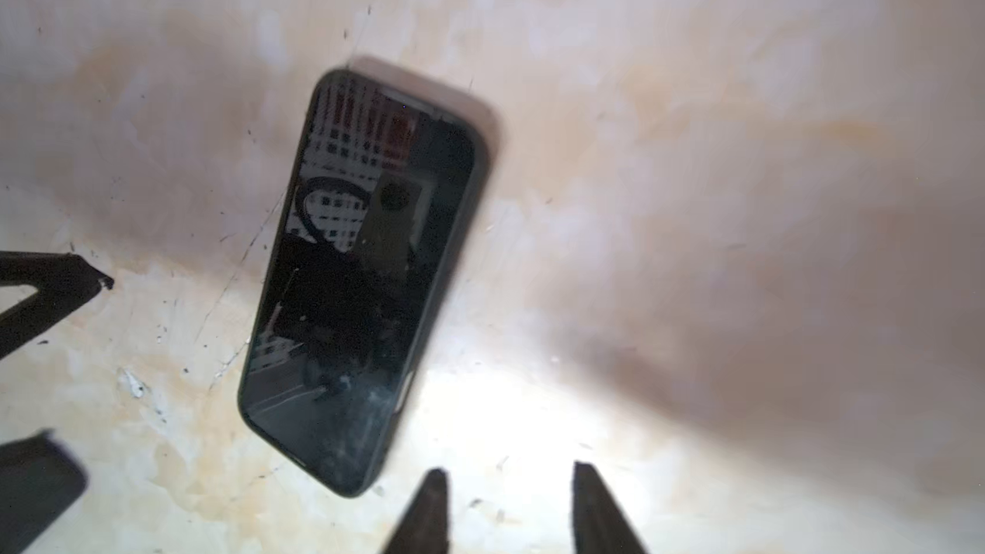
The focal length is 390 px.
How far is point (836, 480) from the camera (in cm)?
11.9
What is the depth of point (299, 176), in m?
0.157
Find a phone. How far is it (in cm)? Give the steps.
Pixel: (362, 281)
Opposite edges: (283, 454), (422, 77)
Size in the image = sqrt((422 - 283)^2 + (454 - 77)^2) = 402 px
Physical size ≈ 16.0 cm
Distance = focal length * physical size / size in the image = 390 * 16.0 / 402 = 15.5 cm
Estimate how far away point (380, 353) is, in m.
0.153
